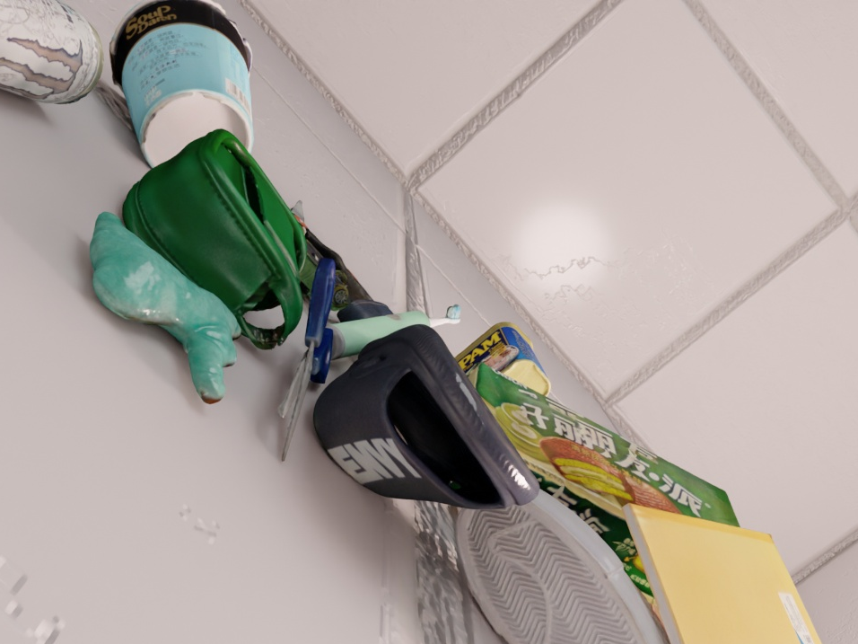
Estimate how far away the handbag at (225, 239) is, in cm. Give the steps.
Opposite edges: (142, 176), (299, 322)
True size parallel to the image plane ≈ 13.3 cm
Apparent size = √((299 − 142)² + (322 − 176)²) = 214 px
Focal length ≈ 820 px
Distance = focal length × true size / apparent size = 820 × 13.3 / 214 = 51.0 cm
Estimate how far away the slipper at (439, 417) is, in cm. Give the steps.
Opposite edges: (388, 334), (506, 507)
True size parallel to the image plane ≈ 12.6 cm
Apparent size = √((506 − 388)² + (507 − 334)²) = 209 px
Distance = focal length × true size / apparent size = 820 × 12.6 / 209 = 49.4 cm
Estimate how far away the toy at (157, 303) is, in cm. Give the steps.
Opposite edges: (93, 227), (235, 362)
True size parallel to the image plane ≈ 9.5 cm
Apparent size = √((235 − 93)² + (362 − 227)²) = 196 px
Distance = focal length × true size / apparent size = 820 × 9.5 / 196 = 39.7 cm
